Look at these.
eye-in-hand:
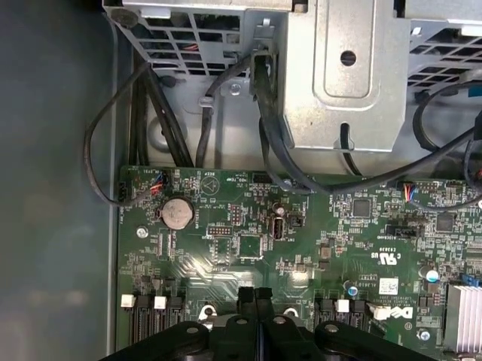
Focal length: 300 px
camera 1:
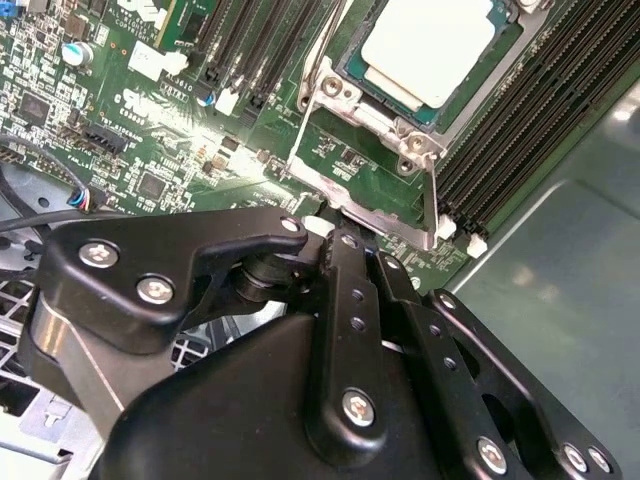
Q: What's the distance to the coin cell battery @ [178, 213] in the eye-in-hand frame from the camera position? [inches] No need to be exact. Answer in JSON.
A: {"answer_in": 8}
